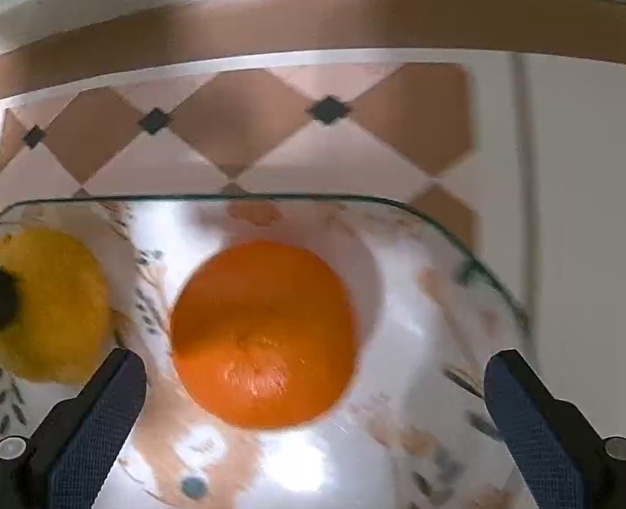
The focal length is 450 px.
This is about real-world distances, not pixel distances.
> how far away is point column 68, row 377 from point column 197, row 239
around 77 mm
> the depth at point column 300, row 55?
around 184 mm
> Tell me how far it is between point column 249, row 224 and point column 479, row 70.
around 116 mm
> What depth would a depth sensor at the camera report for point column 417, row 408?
around 162 mm
